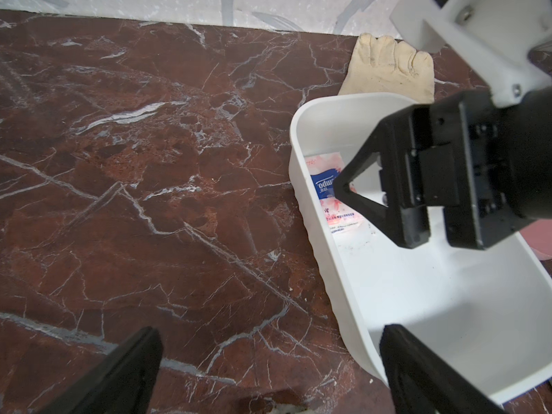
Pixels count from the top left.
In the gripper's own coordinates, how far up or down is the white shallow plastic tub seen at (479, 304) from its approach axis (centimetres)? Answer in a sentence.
The up/down move of the end effector in its own frame that lines it up with the white shallow plastic tub seen at (479, 304) is 8.6 centimeters down.
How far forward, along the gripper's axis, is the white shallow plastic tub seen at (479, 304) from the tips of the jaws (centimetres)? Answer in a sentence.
To be level with the white shallow plastic tub, the gripper must still advance 9.1 centimeters.
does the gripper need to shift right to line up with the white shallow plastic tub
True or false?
True
